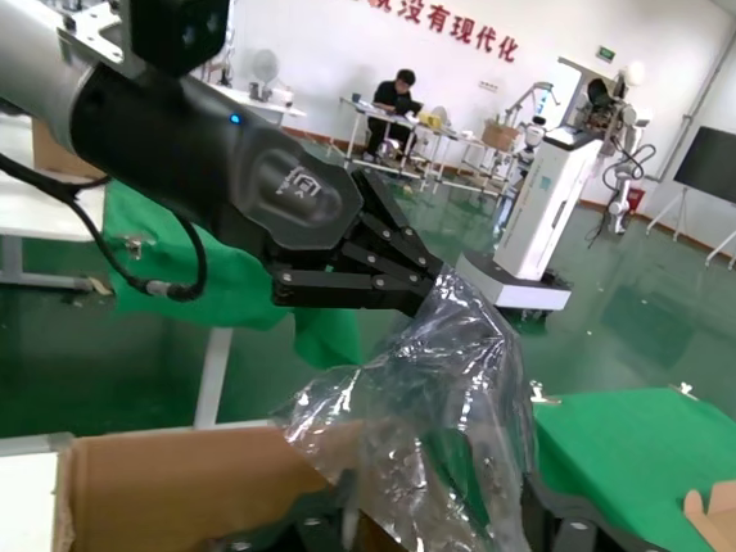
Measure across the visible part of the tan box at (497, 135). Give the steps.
Physical size ≈ 40.4 cm
Edges: (484, 131), (514, 141)
Size in the image = √((514 − 484)² + (141 − 131)²) = 32 px
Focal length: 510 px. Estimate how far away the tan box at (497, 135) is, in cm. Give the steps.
Depth = focal length × physical size ÷ size in the image = 510 × 40.4 ÷ 32 = 643.9 cm
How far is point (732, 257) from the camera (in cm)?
727.8
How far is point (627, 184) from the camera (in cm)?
297.4
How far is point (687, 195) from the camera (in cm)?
759.0
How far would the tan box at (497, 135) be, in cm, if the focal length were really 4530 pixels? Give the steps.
Depth = focal length × physical size ÷ size in the image = 4530 × 40.4 ÷ 32 = 5719.1 cm
